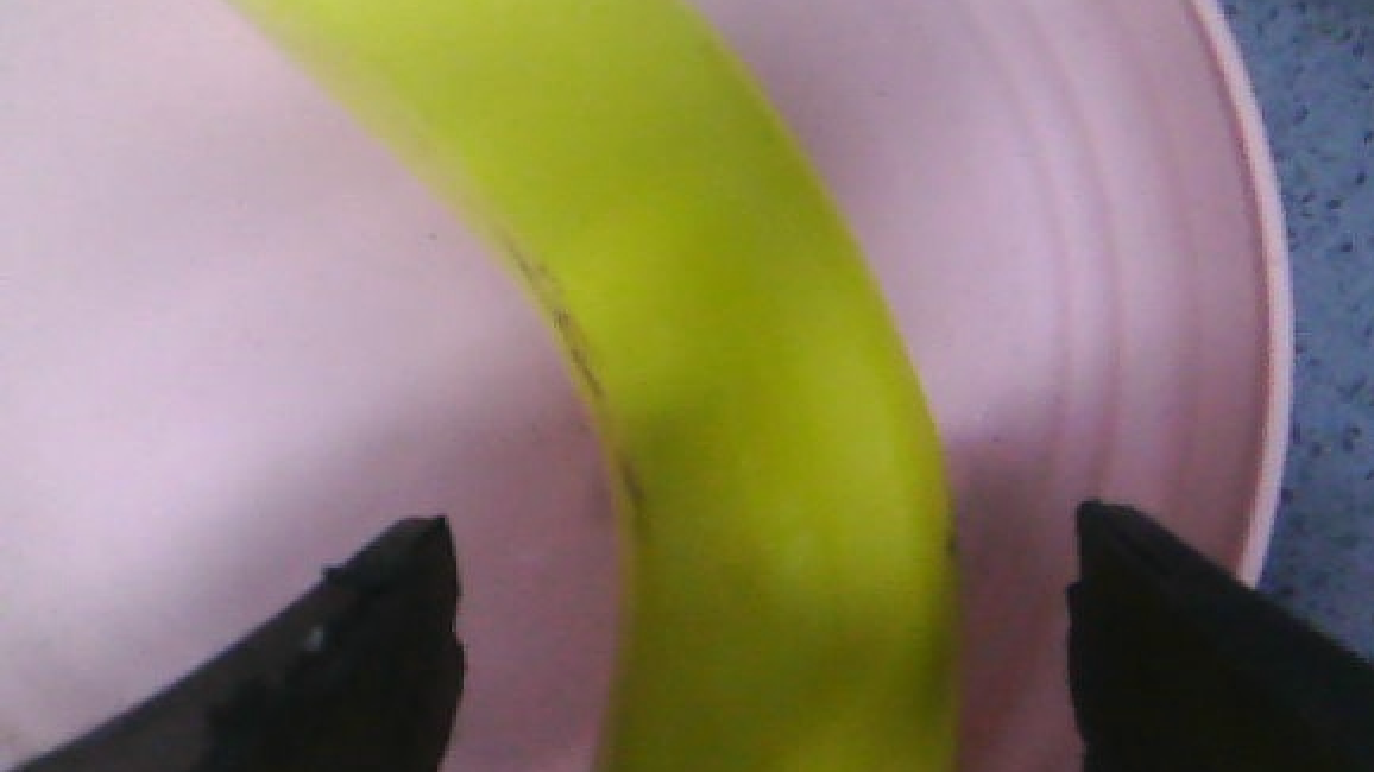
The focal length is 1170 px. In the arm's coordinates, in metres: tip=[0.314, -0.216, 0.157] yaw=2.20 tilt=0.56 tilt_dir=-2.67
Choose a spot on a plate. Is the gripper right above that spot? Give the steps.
Plate: pixel (236, 271)
Where the gripper would land: (752, 647)
Error right in the picture ≈ -0.064 m
Error up in the picture ≈ 0.043 m
Picture right, in the arm's axes = (cos(yaw), sin(yaw)) = (cos(2.20), sin(2.20)) = (-0.589, 0.808)
Picture up, in the arm's axes = (-sin(yaw), cos(yaw)) = (-0.808, -0.589)
Move = error right * picture right + error up * picture up = -0.064 * (-0.589, 0.808) + 0.043 * (-0.808, -0.589) = (0.003, -0.077) m
Target = tip + move = (0.314, -0.216) + (0.003, -0.077) = (0.317, -0.293) m
Length of the move = sqrt(0.003^2 + (-0.077)^2) = 0.077 m
Lined up (within 0.02 m)? 0.077 >= 0.02, so no
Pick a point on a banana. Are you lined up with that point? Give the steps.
Banana: pixel (711, 414)
Where the gripper would land: (752, 647)
Error right in the picture ≈ -0.005 m
Error up in the picture ≈ 0.024 m
Picture right, in the arm's axes = (cos(yaw), sin(yaw)) = (cos(2.20), sin(2.20)) = (-0.589, 0.808)
Picture up, in the arm's axes = (-sin(yaw), cos(yaw)) = (-0.808, -0.589)
Move = error right * picture right + error up * picture up = -0.005 * (-0.589, 0.808) + 0.024 * (-0.808, -0.589) = (-0.016, -0.018) m
Target = tip + move = (0.314, -0.216) + (-0.016, -0.018) = (0.298, -0.234) m
Length of the move = sqrt((-0.016)^2 + (-0.018)^2) = 0.024 m
Lined up (within 0.02 m)? 0.024 >= 0.02, so no
